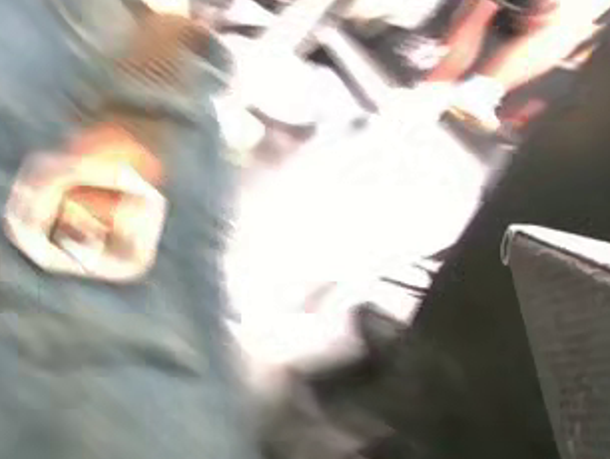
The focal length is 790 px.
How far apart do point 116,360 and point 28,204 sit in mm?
75

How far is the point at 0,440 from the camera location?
0.229 m

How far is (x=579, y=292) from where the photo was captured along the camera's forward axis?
3.63 inches

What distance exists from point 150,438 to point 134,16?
0.271 metres

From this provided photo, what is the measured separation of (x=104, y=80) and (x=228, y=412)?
0.185 meters

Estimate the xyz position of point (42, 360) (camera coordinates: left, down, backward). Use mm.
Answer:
(90, 45, -261)

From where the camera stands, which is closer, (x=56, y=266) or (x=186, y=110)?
(x=56, y=266)

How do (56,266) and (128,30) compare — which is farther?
(128,30)

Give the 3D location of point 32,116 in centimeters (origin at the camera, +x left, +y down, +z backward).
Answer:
(11.9, -4.9, -33.1)

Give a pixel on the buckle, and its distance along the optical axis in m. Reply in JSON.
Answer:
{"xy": [90, 214], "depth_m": 0.324}

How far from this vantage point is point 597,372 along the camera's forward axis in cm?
8.8

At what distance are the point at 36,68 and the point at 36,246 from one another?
104 mm

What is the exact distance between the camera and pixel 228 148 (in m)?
0.423

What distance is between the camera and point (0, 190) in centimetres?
29.4

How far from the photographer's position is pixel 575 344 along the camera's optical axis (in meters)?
0.093

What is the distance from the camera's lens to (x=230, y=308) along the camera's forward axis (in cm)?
33.8

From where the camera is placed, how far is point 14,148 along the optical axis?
31.2 cm
